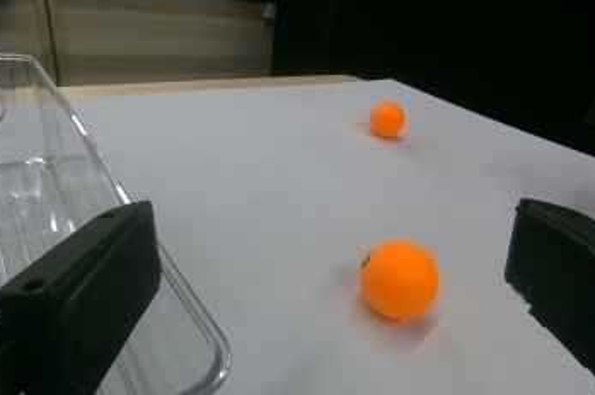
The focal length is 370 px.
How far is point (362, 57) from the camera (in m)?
1.232
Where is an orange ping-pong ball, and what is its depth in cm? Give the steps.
Pixel: (399, 271)
Edge pixels: (360, 279), (437, 279)
Apparent size = 437 − 360 = 77 px
Physical size ≈ 3.7 cm
Distance = focal length × physical size / apparent size = 370 × 3.7 / 77 = 17.8 cm
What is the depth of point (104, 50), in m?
1.332
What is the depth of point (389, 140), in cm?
42.7
